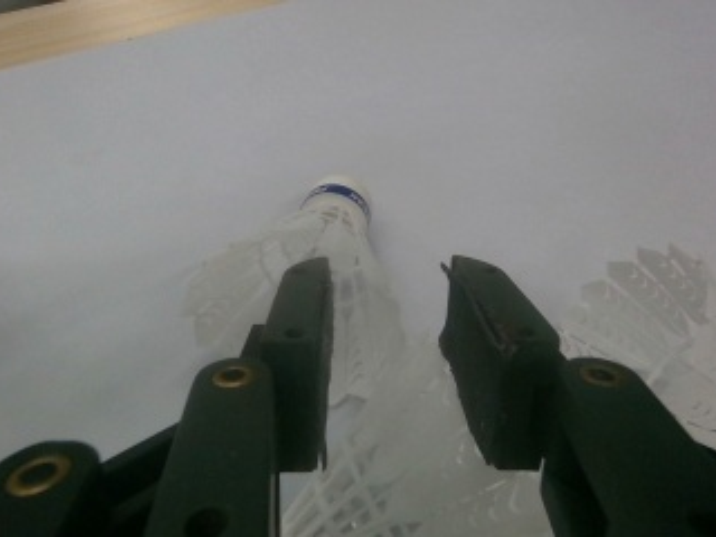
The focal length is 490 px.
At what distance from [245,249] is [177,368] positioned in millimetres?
51

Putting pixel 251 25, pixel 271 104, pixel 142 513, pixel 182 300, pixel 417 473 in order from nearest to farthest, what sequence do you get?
pixel 142 513, pixel 417 473, pixel 182 300, pixel 271 104, pixel 251 25

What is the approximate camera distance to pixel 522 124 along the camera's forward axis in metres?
0.24

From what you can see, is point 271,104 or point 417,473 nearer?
point 417,473

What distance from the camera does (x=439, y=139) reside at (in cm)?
23.2

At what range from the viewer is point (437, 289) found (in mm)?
184

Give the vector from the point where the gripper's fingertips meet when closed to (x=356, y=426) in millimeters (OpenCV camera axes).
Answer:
(-6, 40, 32)

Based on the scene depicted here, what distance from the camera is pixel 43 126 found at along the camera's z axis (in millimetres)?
219

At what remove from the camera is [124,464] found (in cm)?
6.4

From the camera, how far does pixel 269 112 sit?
9.24 inches

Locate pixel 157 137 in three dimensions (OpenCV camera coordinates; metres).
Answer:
(-0.092, -0.060, 0.220)

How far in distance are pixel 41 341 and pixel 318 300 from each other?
0.12m

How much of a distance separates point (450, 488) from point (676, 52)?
0.29m

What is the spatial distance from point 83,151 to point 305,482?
0.572ft

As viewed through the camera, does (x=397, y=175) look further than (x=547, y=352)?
Yes

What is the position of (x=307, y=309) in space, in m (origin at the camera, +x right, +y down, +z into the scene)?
(-0.009, 0.007, 0.085)

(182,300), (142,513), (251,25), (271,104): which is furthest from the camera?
(251,25)

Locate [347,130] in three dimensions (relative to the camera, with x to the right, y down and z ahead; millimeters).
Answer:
(-5, -66, 232)

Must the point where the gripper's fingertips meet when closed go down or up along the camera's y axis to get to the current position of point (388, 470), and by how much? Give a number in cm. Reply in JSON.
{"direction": "down", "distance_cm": 4.8}

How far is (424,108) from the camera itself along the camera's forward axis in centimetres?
24.5

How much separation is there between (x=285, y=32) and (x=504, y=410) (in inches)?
10.29

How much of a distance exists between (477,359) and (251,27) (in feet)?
0.84

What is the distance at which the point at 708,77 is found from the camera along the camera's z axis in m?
0.28

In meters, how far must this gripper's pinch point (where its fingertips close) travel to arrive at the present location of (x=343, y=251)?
0.06

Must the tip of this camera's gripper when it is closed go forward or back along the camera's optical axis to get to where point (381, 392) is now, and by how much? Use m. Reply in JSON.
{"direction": "forward", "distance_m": 0.042}

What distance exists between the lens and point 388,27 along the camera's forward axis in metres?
0.28

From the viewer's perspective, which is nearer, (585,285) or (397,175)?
(585,285)
